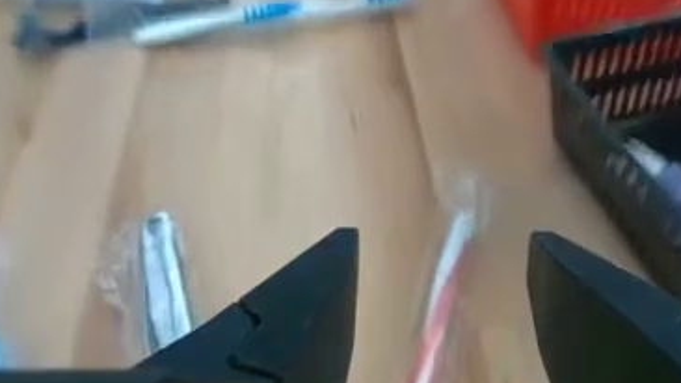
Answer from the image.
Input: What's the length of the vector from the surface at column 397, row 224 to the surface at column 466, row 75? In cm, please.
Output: 10.3
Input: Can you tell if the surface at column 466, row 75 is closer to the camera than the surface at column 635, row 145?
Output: no
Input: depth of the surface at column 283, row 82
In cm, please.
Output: 31.2
